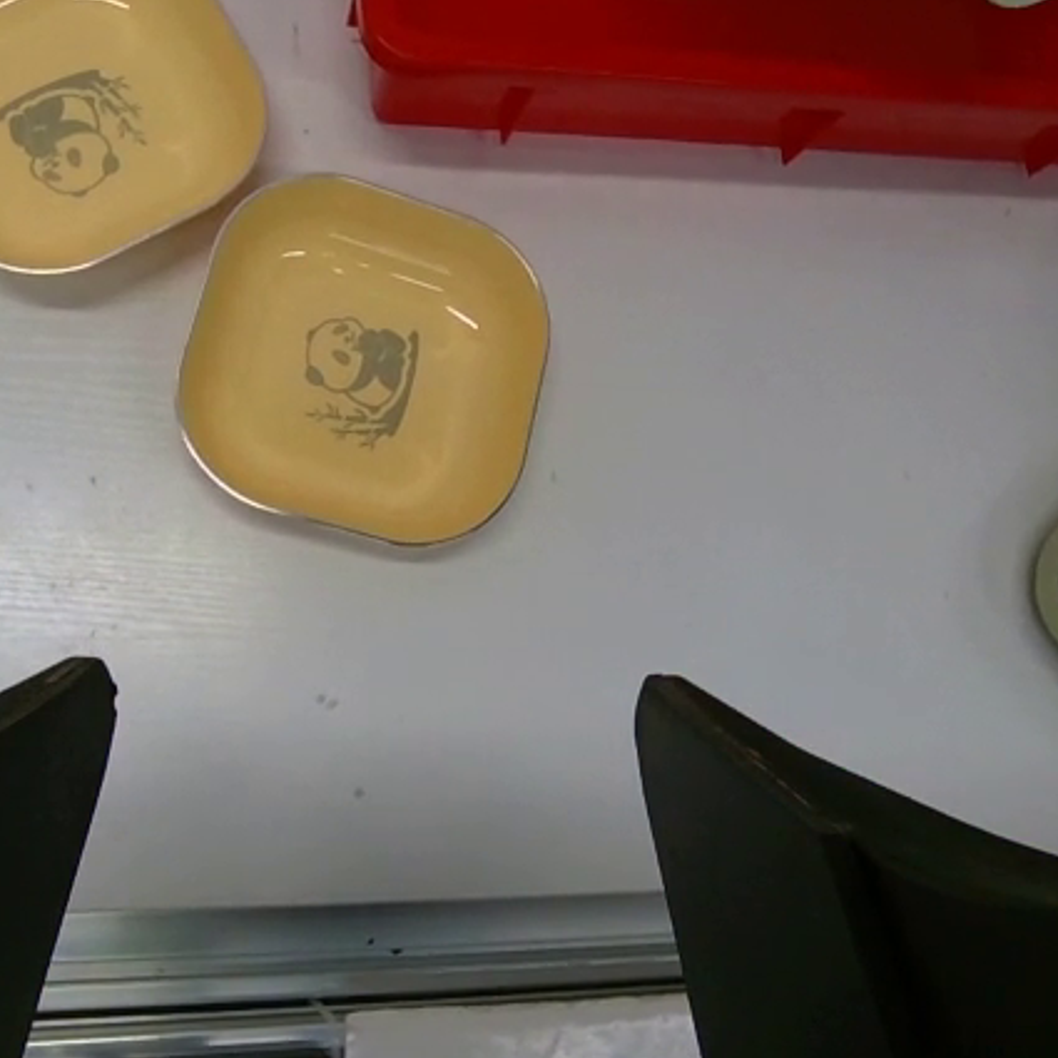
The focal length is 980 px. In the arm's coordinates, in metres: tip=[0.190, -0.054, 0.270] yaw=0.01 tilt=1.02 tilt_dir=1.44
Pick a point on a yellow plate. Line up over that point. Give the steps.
Yellow plate: at (63, 118)
Where the gripper would land: (255, 691)
Offset right in the image ≈ -0.087 m
Offset up in the image ≈ 0.238 m
Image right, in the arm's axes = (cos(yaw), sin(yaw)) = (cos(0.01), sin(0.01)) = (1.000, 0.010)
Image up, in the arm's axes = (-sin(yaw), cos(yaw)) = (-0.010, 1.000)
Move = offset right × image right + offset up × image up = -0.087 × (1.000, 0.010) + 0.238 × (-0.010, 1.000) = (-0.089, 0.237) m
New position = tip + move = (0.190, -0.054) + (-0.089, 0.237) = (0.101, 0.183) m
Distance to move = √((-0.089)² + 0.237²) = 0.253 m
Lined up to begin with (within 0.02 m)? 0.253 ≥ 0.02, so no
